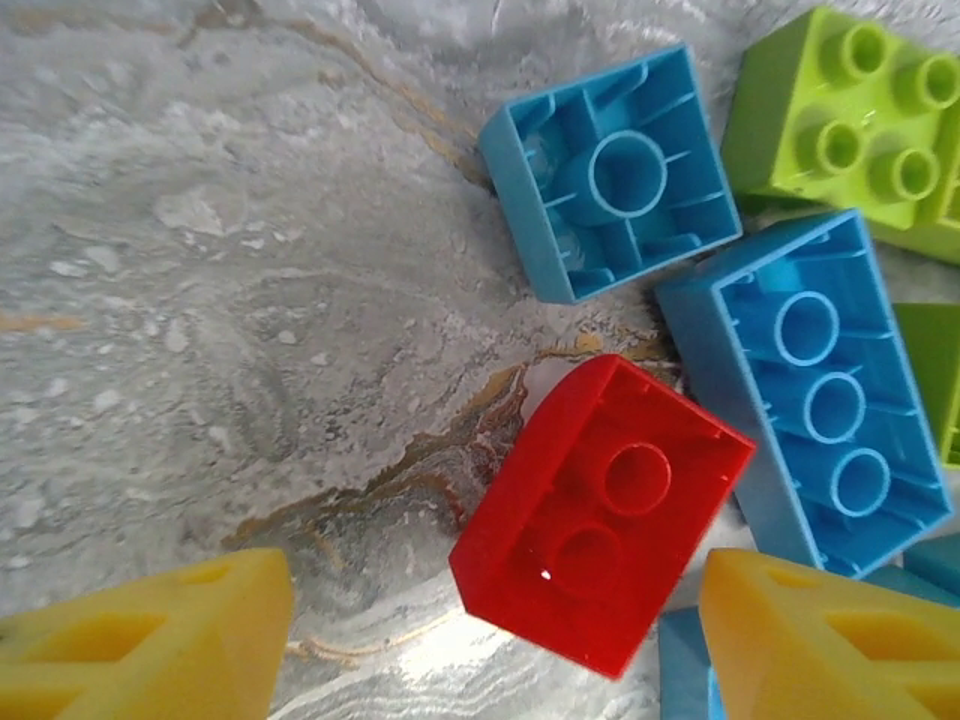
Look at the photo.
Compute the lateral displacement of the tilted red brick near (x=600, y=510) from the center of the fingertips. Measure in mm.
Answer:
18 millimetres to the right, more or less.
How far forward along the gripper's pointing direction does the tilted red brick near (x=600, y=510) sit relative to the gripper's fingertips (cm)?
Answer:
Around 1.1 centimetres forward.
